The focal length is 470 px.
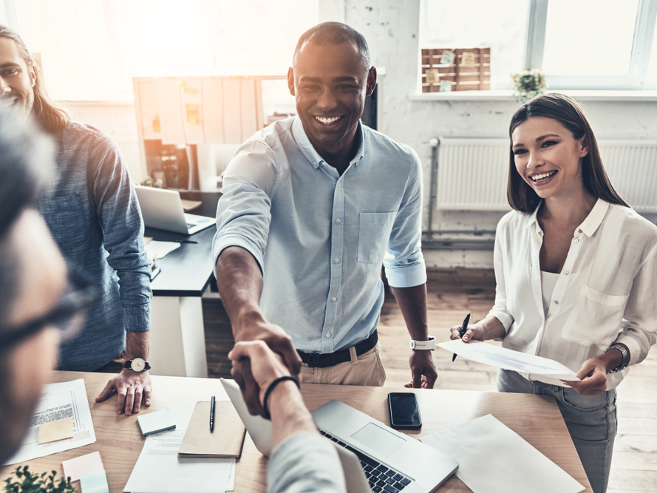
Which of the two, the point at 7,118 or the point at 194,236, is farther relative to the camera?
the point at 194,236

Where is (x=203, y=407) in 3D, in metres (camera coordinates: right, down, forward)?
(-0.28, 0.37, 1.07)

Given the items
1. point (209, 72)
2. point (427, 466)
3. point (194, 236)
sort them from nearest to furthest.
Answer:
1. point (427, 466)
2. point (194, 236)
3. point (209, 72)

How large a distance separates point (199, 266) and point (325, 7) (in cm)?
249

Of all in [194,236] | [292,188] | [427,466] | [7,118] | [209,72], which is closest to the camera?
[7,118]

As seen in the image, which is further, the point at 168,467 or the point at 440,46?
the point at 440,46

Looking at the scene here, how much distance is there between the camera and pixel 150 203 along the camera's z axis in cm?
231

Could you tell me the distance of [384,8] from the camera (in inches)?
137

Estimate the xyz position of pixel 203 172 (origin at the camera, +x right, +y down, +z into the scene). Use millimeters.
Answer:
(-816, -482, 3068)

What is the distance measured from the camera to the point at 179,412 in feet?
3.50

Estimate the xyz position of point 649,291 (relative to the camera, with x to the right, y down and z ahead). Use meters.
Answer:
(0.79, 0.11, 1.16)

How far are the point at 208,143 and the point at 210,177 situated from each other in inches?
16.5

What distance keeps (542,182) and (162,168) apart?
232cm

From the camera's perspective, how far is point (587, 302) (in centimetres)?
119

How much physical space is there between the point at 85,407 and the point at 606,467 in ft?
4.24

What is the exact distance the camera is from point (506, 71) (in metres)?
3.75

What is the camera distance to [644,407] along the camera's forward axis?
2277 millimetres

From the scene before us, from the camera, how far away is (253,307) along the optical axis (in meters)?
0.71

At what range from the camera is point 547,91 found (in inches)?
140

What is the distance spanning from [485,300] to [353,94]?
2.59m

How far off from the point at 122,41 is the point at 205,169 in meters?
1.84

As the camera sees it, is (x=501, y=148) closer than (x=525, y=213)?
No

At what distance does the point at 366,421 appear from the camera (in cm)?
101
